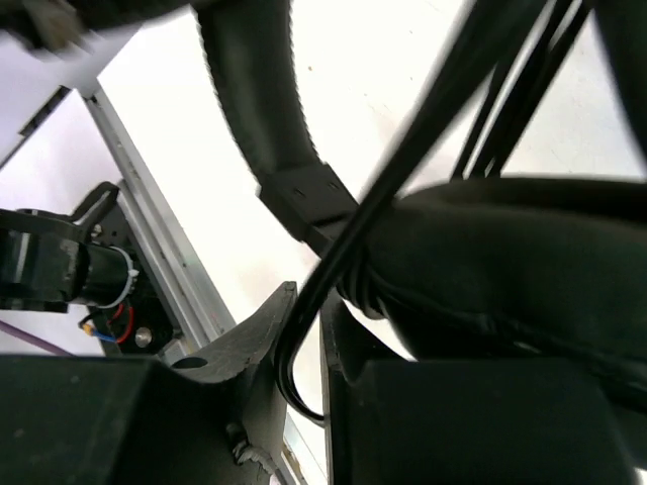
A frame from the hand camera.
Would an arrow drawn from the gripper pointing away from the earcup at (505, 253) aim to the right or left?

left

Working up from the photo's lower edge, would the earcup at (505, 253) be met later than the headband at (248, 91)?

no

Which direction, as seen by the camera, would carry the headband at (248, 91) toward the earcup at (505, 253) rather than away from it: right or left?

right

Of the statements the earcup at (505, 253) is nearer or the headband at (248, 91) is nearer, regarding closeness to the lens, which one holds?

the earcup is nearer

